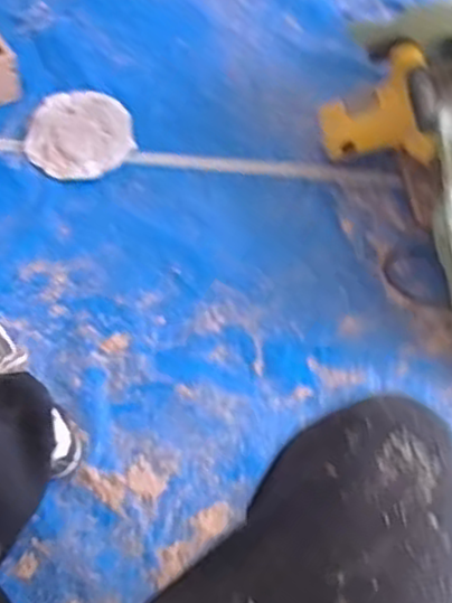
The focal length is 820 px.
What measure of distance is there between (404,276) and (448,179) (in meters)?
0.191

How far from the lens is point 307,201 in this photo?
129.6cm

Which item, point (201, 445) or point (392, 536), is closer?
point (392, 536)

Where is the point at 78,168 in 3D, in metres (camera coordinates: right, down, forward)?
(-0.228, -0.203, 1.262)

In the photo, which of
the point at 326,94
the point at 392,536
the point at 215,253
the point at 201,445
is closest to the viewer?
the point at 392,536

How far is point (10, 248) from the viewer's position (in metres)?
1.190

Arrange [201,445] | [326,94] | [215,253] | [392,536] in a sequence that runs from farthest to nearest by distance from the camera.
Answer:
[326,94] → [215,253] → [201,445] → [392,536]

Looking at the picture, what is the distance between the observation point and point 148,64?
1.428 m

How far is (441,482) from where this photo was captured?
1.630 feet

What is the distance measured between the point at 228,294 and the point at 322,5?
0.599 meters

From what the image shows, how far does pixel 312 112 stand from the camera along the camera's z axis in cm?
137.2

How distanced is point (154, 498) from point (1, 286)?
1.248 feet

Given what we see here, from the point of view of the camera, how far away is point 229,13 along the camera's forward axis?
1.476m

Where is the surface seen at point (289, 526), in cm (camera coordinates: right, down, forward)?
(3.8, 13.4, 48.3)

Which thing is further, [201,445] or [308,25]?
[308,25]

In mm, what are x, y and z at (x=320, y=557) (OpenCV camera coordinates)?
(54, 148, 468)

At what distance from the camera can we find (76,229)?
4.047 feet

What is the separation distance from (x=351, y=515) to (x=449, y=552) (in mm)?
57

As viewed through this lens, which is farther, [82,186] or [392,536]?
[82,186]

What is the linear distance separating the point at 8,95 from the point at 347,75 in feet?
1.806

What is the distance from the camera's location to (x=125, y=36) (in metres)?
1.442

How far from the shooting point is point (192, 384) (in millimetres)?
1117

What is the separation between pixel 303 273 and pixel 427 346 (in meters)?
0.203
